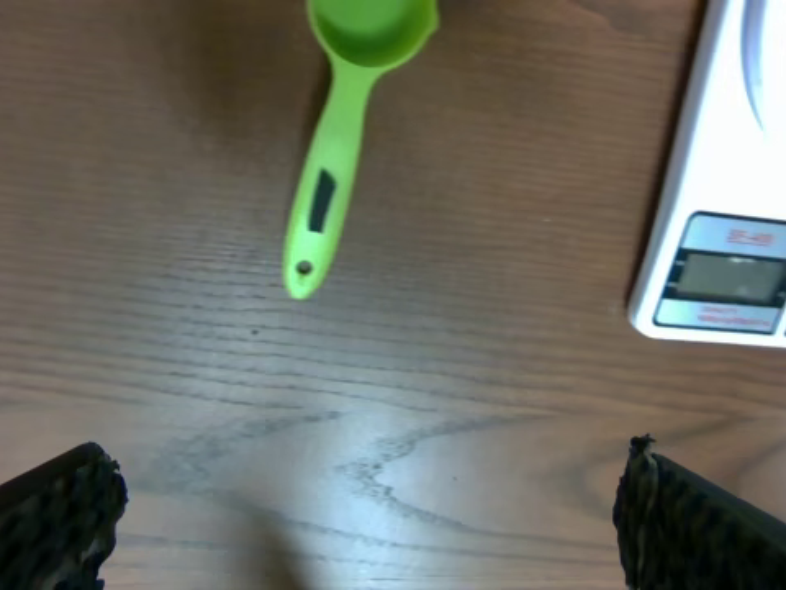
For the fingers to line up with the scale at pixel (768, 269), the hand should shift one hundred eighty-one millimetres right.
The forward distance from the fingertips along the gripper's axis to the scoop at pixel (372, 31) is one hundred forty-seven millimetres.
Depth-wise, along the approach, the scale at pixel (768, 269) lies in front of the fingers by one hundred fifty-two millimetres.
